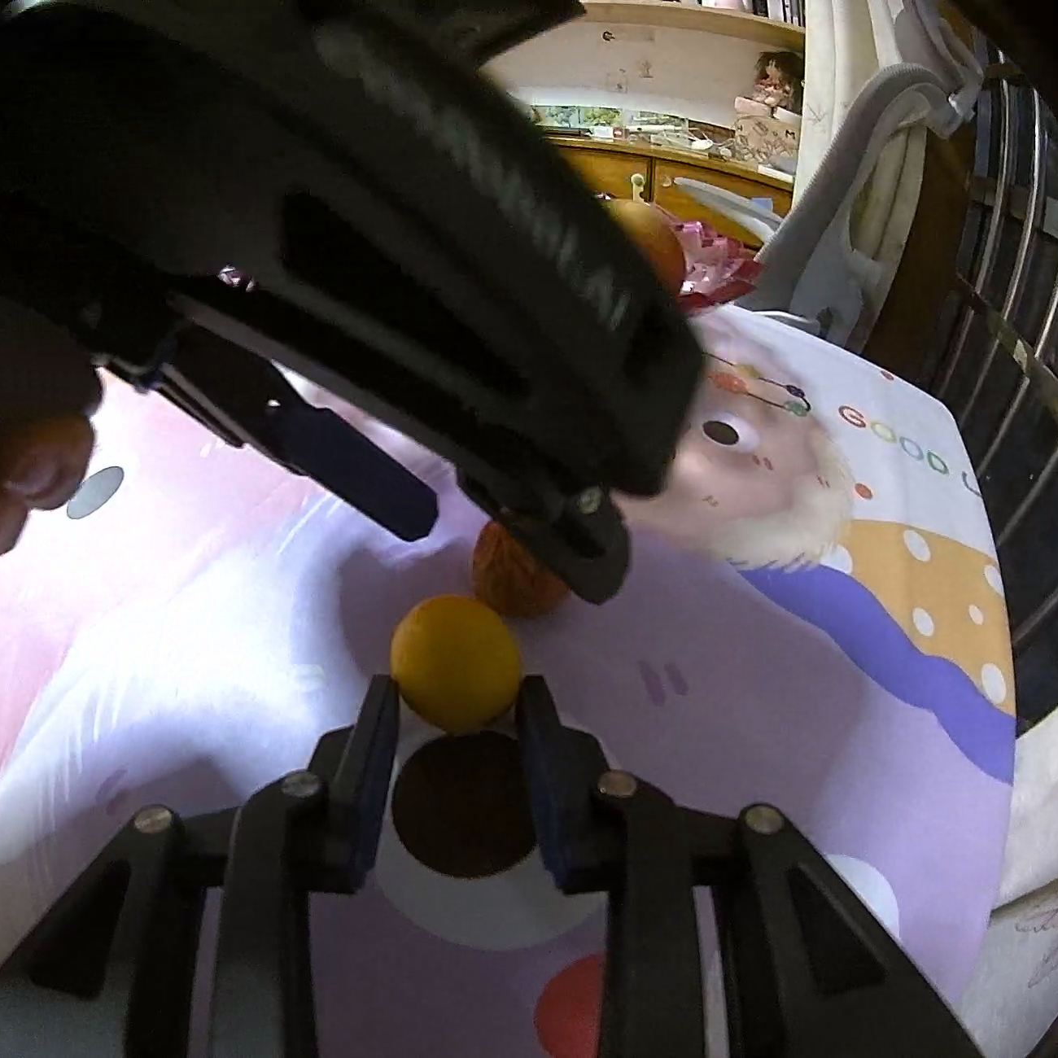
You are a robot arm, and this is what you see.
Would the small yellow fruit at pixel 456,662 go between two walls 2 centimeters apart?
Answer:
nope
